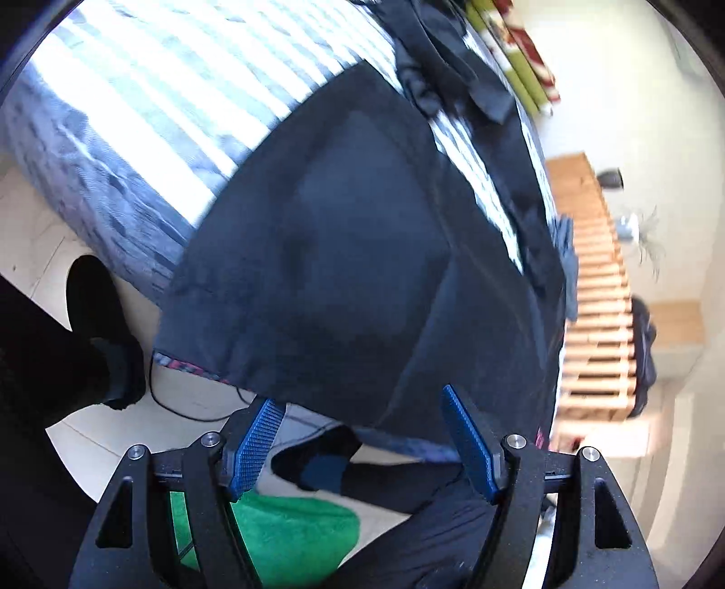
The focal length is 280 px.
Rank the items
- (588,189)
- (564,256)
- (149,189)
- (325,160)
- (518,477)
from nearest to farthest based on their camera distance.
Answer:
1. (518,477)
2. (149,189)
3. (325,160)
4. (564,256)
5. (588,189)

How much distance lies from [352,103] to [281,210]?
104 millimetres

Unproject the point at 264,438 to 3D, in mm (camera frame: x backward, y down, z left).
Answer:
(-87, 44, 34)

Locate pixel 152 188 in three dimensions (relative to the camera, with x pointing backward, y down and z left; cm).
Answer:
(-8.9, -5.4, 9.3)

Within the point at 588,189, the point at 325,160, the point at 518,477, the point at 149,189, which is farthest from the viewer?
the point at 588,189

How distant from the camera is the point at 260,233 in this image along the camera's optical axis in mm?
117

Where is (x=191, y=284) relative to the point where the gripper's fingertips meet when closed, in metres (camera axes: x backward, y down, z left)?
(0.032, -0.046, 0.069)

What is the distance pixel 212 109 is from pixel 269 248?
89 mm

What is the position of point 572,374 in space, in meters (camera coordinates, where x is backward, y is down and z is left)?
(-0.763, 0.219, -0.726)

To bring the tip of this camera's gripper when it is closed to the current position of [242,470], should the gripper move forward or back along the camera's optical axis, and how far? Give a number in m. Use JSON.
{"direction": "back", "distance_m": 0.067}

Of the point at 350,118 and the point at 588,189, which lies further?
the point at 588,189

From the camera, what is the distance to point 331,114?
0.472 ft

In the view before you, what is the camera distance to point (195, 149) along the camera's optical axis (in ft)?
0.332

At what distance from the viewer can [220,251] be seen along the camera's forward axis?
0.107 metres

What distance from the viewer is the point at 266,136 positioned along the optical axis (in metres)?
0.123

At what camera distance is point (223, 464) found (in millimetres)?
62

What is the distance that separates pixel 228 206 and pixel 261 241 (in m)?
0.024

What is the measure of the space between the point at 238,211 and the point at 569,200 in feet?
5.396

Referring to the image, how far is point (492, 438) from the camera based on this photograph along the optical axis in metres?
0.074

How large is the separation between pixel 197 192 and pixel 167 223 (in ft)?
0.064

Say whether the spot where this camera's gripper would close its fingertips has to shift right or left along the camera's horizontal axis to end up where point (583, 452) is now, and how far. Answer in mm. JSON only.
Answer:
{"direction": "right", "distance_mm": 67}

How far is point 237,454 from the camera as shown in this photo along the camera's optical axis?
6.6 cm

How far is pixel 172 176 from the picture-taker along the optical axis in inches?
3.74

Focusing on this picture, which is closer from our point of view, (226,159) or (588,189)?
(226,159)

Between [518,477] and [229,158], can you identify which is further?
[229,158]

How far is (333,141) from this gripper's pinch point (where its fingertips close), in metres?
0.135

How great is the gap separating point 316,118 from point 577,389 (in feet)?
3.384
